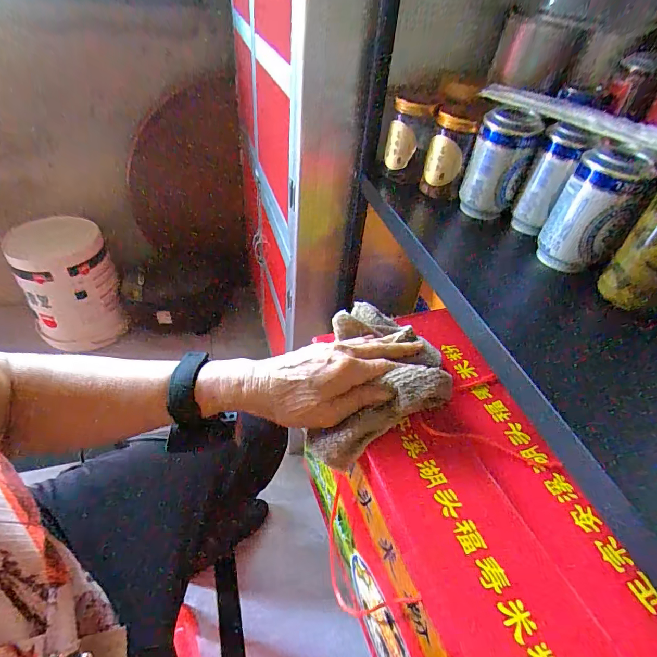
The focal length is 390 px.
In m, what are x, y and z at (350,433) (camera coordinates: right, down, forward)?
(0.019, 0.092, 0.339)

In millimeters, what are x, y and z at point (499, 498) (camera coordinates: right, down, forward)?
(139, 140, 321)

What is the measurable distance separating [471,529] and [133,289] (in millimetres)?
1253

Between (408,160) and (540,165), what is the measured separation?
16.7 centimetres

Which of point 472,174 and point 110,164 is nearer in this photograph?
point 472,174

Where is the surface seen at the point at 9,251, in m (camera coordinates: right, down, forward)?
(-0.906, -0.216, 1.100)

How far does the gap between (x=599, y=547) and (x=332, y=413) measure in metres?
0.23

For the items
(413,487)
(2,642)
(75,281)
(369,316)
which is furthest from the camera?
(75,281)

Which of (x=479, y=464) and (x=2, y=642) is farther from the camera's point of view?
(x=479, y=464)

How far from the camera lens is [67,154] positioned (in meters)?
1.01

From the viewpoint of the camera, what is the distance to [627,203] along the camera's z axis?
1.253 feet

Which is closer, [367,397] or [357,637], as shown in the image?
[367,397]

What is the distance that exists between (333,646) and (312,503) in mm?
301

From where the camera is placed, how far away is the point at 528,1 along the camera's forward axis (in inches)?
18.19

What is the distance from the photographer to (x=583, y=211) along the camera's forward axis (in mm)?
401

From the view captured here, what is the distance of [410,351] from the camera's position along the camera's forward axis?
39.8cm

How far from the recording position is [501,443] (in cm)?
36.1

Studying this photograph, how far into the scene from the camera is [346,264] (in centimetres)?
75.5

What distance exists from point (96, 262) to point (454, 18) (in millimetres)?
1120

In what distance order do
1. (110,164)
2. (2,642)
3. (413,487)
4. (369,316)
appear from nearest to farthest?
1. (2,642)
2. (413,487)
3. (369,316)
4. (110,164)

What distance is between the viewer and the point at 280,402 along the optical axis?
334 millimetres

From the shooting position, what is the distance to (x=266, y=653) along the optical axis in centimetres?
79.1

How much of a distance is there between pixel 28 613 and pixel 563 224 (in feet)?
1.77
